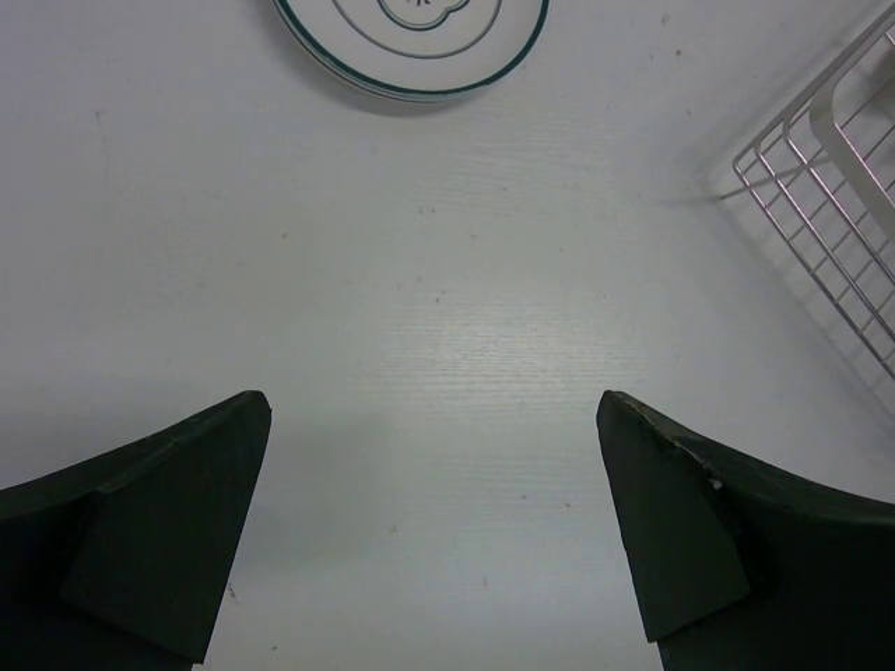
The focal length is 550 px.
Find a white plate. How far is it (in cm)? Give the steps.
Pixel: (411, 49)
Edge pixels: (309, 49), (529, 49)
Size in the image = 529 - 309 = 220 px
True size ~ 13.8 cm
Depth = focal length * true size / size in the image = 550 * 13.8 / 220 = 34.5 cm
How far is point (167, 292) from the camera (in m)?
0.303
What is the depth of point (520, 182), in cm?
36.0
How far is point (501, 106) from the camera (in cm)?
36.1
